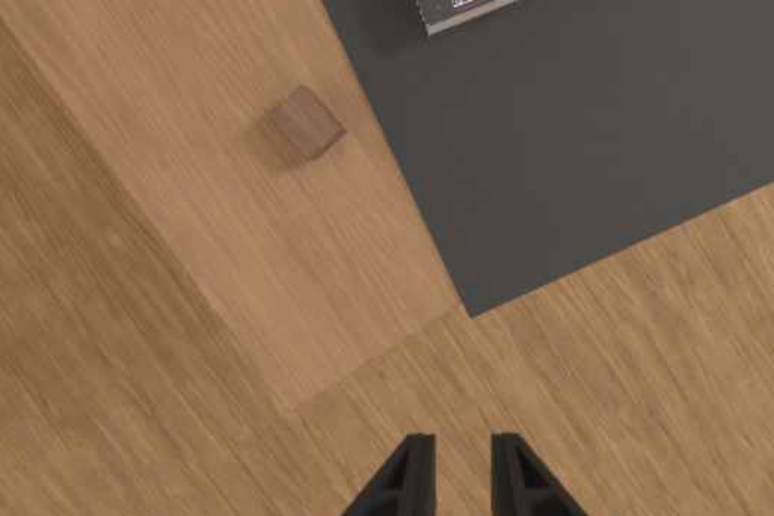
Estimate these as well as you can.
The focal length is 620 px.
At what distance from the camera does the block appear?
[A] 36.1 cm
[B] 22.7 cm
[A] 36.1 cm
With depth held fixed, what translation aligns the gripper with the block?
[A] 9.0 cm left / 9.5 cm down
[B] 9.0 cm right / 9.5 cm up
[C] 9.0 cm right / 9.5 cm down
[D] 9.0 cm left / 9.5 cm up
[D] 9.0 cm left / 9.5 cm up
Is point (189, 67) on the left or right of the gripper as seen in the photo?
[A] right
[B] left
[B] left
